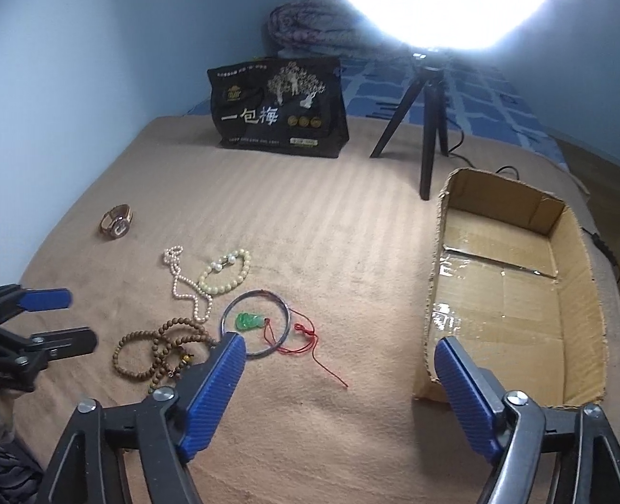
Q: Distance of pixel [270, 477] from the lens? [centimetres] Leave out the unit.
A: 18.1
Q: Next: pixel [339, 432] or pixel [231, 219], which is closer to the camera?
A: pixel [339, 432]
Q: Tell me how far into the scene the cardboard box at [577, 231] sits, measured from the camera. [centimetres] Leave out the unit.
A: 22.8
